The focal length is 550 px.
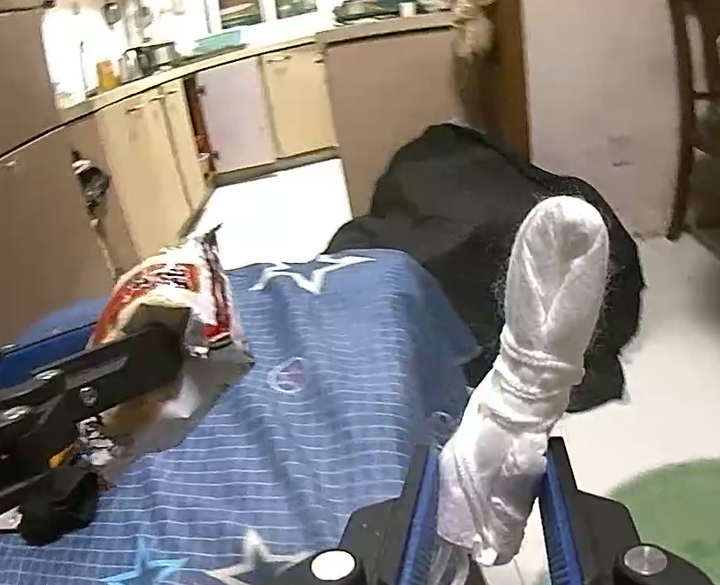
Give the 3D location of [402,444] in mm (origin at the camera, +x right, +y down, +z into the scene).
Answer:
(28, 107, 374)

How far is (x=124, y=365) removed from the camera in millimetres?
148

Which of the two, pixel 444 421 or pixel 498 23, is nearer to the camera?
pixel 444 421

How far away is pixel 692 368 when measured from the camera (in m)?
1.07

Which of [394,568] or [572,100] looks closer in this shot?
[394,568]

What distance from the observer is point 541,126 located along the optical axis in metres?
1.50

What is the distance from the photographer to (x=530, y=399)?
4.02 inches

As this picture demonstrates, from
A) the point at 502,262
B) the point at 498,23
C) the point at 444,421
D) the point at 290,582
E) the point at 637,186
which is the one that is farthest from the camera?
the point at 637,186

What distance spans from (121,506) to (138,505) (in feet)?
0.06

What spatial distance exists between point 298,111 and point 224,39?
2.423ft

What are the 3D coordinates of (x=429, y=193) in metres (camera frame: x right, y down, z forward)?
(0.178, -0.264, 1.423)

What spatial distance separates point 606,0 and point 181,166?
210.8cm

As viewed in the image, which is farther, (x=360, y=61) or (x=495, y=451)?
(x=360, y=61)

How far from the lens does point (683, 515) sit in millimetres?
329

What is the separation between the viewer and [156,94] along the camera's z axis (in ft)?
7.68

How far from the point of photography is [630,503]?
0.32 m

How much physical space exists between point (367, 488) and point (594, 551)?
0.29m

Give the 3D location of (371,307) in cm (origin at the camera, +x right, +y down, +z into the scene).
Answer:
(1.1, 1.5, 53.6)

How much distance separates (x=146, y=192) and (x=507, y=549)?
230.6 cm

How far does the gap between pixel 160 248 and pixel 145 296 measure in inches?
89.22

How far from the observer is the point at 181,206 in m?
2.61

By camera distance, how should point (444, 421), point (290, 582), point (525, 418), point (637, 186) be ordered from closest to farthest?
point (290, 582) → point (525, 418) → point (444, 421) → point (637, 186)

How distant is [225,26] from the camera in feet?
11.24
